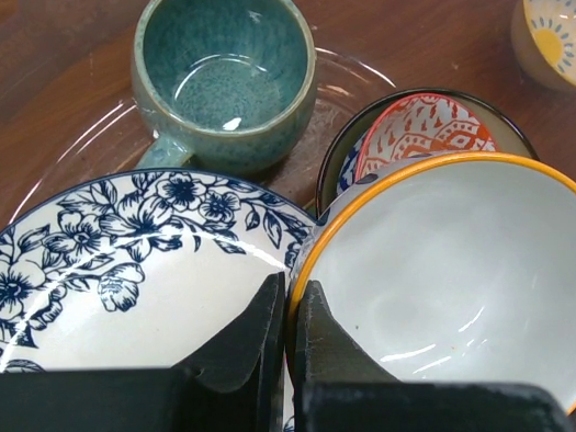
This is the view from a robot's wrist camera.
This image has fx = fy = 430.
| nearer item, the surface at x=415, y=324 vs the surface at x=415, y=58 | The surface at x=415, y=324. |
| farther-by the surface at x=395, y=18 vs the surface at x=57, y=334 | 13 centimeters. |
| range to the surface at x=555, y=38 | 35 centimeters. |
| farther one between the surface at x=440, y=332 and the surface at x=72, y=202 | The surface at x=72, y=202. |
